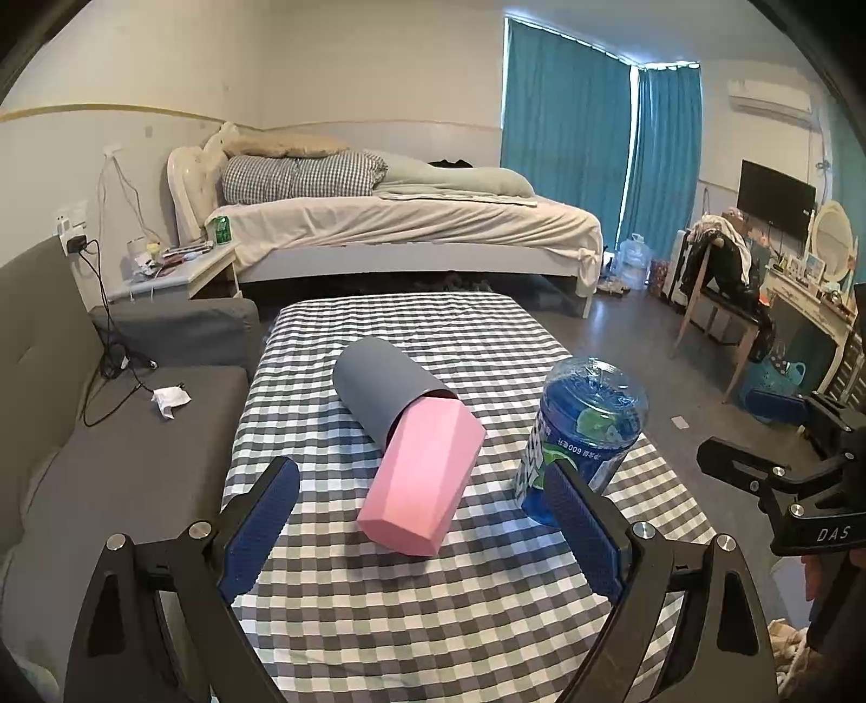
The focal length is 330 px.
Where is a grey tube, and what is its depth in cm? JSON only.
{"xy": [377, 382], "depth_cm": 25.0}
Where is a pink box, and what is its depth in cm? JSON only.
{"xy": [422, 477], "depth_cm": 18.9}
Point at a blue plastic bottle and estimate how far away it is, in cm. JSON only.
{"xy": [590, 418], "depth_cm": 16.6}
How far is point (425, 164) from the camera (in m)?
1.912
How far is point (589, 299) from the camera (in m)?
1.671
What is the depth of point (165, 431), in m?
0.515
